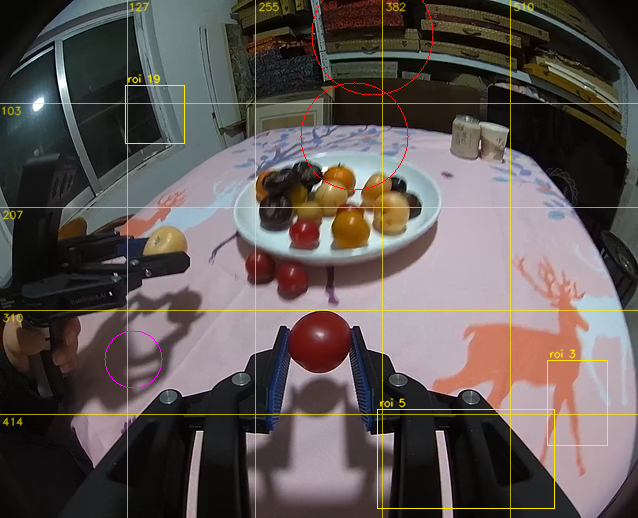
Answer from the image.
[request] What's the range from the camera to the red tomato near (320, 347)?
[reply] The red tomato near (320, 347) sits about 104 mm away.
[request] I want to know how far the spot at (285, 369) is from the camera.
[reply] Looks like 100 mm.
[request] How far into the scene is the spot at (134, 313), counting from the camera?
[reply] 226 mm or so.
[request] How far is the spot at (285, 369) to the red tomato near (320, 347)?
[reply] Roughly 18 mm.
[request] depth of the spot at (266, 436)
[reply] That's 137 mm.
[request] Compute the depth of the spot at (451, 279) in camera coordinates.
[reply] It's 213 mm away.
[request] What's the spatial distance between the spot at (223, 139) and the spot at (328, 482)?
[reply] roughly 1803 mm
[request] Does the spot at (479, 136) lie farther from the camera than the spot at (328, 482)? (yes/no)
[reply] Yes
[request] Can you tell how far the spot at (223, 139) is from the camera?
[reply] Approximately 1419 mm.
